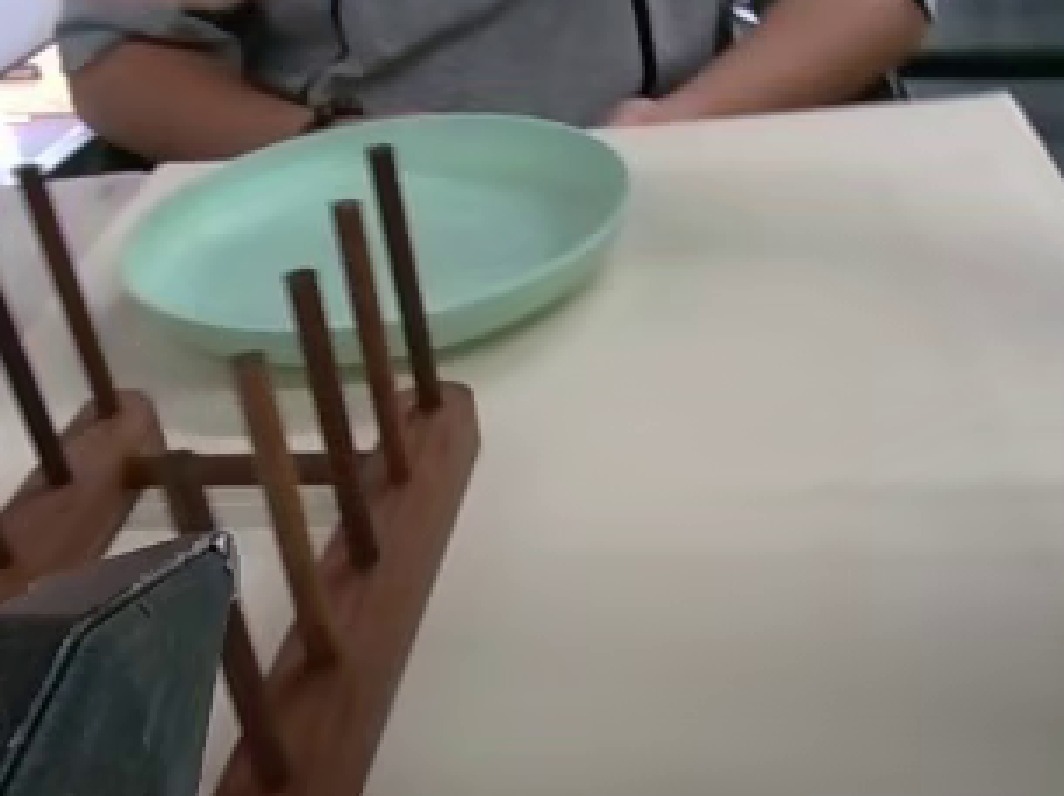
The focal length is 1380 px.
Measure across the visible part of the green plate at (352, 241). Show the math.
True size ~ 18.4 cm
Edges: (125, 267), (621, 212)
Size in the image = sqrt((621 - 125)**2 + (267 - 212)**2) = 499 px
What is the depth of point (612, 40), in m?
0.940
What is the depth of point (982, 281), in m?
0.465
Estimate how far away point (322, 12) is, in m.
0.932
